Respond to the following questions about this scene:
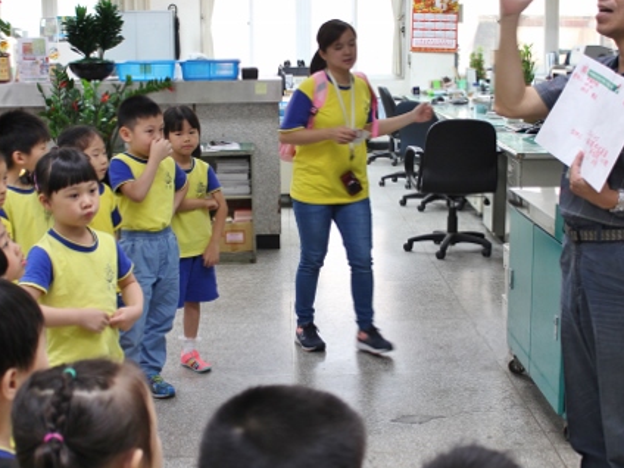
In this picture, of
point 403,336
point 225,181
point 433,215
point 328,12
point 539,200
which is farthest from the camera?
point 328,12

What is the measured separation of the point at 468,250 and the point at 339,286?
1.30 metres

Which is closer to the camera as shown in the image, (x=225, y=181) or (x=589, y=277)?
(x=589, y=277)

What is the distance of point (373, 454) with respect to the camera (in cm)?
318

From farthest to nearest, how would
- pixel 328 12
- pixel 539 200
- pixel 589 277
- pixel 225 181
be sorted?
pixel 328 12
pixel 225 181
pixel 539 200
pixel 589 277

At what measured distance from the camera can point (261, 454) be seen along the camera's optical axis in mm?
1120

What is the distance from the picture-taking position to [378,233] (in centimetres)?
701

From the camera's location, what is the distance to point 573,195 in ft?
7.41

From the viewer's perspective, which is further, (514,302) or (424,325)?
(424,325)

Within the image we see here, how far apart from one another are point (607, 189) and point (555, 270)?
1232mm

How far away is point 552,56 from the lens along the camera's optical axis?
1113 centimetres

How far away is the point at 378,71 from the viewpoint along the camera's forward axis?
13.5m

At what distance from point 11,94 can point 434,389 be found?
3470mm

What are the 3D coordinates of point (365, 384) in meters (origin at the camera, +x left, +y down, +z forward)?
(-0.22, 0.63, 3.85)

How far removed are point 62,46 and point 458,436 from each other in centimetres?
1054

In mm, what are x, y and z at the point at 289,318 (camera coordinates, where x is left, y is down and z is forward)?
(120, 444, 4809)

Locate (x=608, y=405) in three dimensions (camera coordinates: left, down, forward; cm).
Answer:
(-72, 41, 224)

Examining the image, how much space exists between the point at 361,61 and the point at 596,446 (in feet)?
38.1

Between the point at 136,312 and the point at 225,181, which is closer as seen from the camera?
the point at 136,312

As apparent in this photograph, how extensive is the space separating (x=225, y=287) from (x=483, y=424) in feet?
7.74

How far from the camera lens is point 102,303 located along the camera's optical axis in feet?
8.21

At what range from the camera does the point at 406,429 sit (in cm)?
339

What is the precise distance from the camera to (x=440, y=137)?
6021mm
